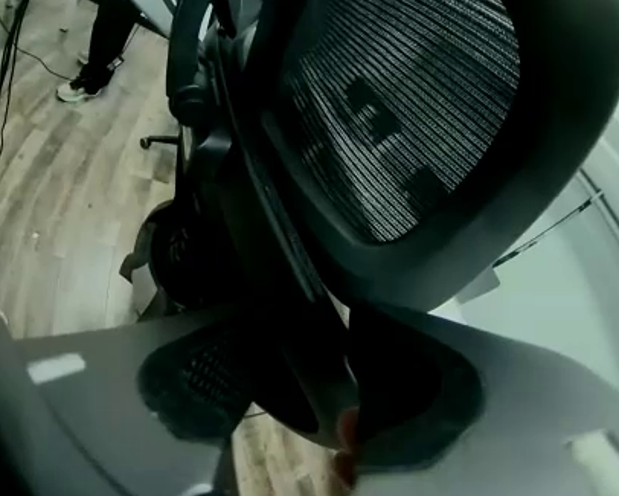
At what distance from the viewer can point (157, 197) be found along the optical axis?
1.009 metres

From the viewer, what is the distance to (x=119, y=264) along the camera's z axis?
31.26 inches

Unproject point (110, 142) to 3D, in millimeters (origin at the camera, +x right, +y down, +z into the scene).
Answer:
(-1038, -480, 889)

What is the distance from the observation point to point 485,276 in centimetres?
96.3

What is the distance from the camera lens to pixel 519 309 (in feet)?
3.363

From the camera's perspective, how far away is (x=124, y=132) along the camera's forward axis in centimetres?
95.8

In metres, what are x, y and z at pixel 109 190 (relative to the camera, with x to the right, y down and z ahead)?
(-0.920, -0.215, 0.843)

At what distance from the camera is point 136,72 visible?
1.098 m

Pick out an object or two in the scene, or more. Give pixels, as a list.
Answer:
- backrest [424, 81]

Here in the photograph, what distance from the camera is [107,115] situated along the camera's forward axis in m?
0.897

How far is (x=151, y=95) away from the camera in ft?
3.781
